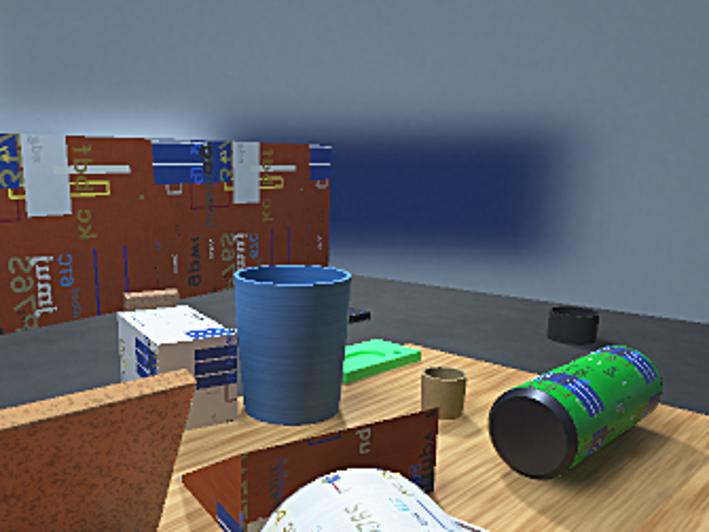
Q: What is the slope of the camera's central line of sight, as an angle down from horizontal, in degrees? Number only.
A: 9
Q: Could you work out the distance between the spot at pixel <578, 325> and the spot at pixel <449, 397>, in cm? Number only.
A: 26.7
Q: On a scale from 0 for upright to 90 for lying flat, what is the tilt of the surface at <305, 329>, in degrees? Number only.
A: 3
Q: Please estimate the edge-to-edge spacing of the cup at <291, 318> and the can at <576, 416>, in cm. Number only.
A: 10.8
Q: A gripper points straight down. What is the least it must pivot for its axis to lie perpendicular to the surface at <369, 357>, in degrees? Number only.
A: 1
